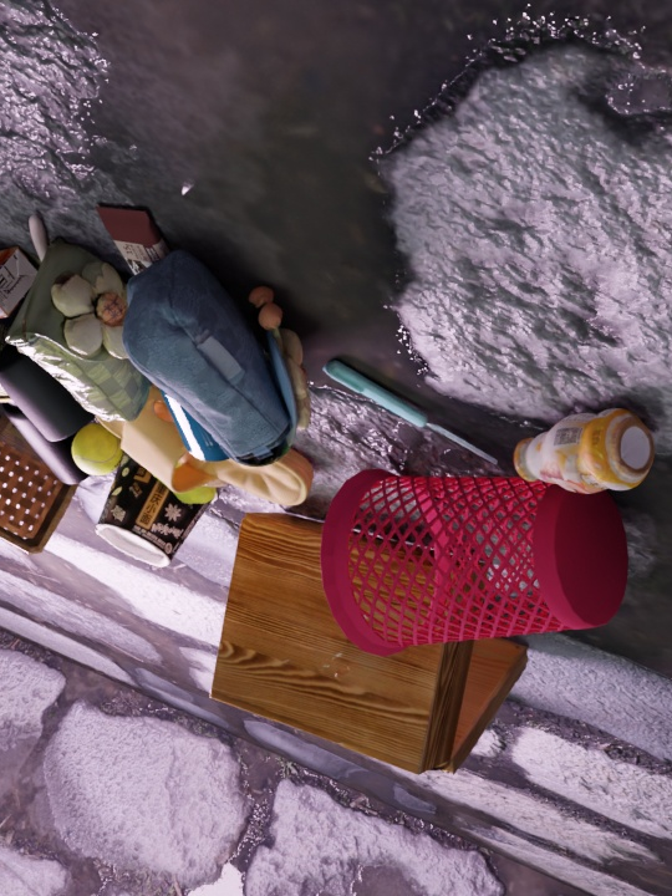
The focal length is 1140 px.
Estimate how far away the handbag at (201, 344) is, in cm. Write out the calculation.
Edge pixels: (127, 285), (290, 447)
Real span across the line of sight ≈ 19.5 cm
Apparent span = sqrt((290 - 127)^2 + (447 - 285)^2) = 230 px
Depth = focal length * real span / apparent span = 1140 * 19.5 / 230 = 96.7 cm
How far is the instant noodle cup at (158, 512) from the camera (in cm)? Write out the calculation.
Edge pixels: (114, 474), (197, 523)
Real span across the line of sight ≈ 12.2 cm
Apparent span = sqrt((197 - 114)^2 + (523 - 474)^2) = 96 px
Depth = focal length * real span / apparent span = 1140 * 12.2 / 96 = 144.9 cm
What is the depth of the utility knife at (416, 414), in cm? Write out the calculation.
Edge pixels: (326, 363), (496, 465)
Real span across the line of sight ≈ 17.7 cm
Apparent span = sqrt((496 - 326)^2 + (465 - 363)^2) = 198 px
Depth = focal length * real span / apparent span = 1140 * 17.7 / 198 = 101.9 cm
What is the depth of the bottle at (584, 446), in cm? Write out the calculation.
Edge pixels: (513, 458), (654, 447)
Real span across the line of sight ≈ 11.1 cm
Apparent span = sqrt((654 - 513)^2 + (458 - 447)^2) = 141 px
Depth = focal length * real span / apparent span = 1140 * 11.1 / 141 = 89.7 cm
